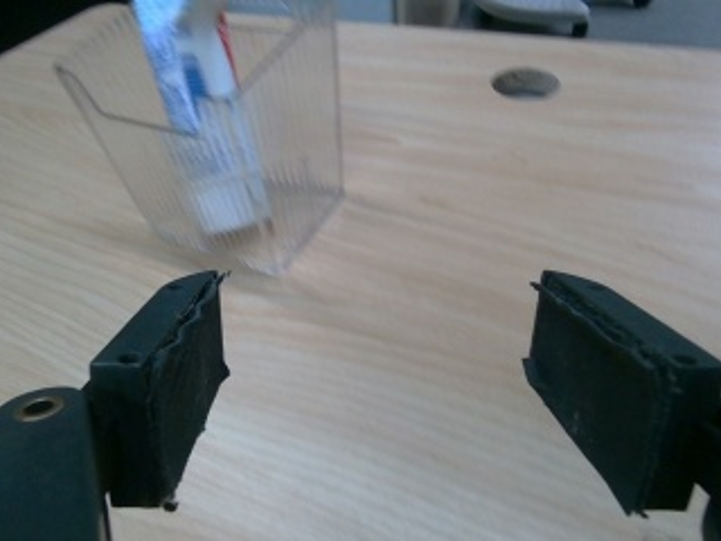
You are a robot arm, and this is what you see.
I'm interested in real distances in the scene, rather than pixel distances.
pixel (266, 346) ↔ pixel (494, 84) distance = 278 millimetres
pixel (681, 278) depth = 243 millimetres
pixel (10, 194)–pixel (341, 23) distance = 340 millimetres
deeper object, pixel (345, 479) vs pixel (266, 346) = pixel (266, 346)
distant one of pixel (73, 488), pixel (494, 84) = pixel (494, 84)
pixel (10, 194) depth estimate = 335 millimetres
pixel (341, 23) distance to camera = 490 millimetres
